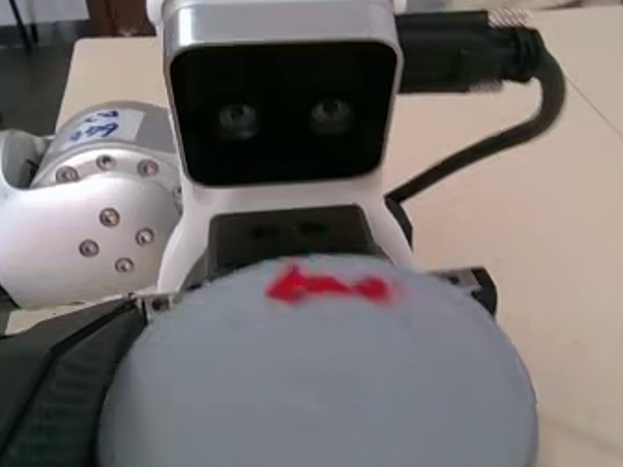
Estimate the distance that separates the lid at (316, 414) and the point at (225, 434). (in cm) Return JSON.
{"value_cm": 0.9}

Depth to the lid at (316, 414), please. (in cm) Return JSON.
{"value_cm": 7.5}

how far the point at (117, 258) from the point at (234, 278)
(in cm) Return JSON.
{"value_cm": 13.4}

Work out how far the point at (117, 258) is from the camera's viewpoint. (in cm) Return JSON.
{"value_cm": 22.0}

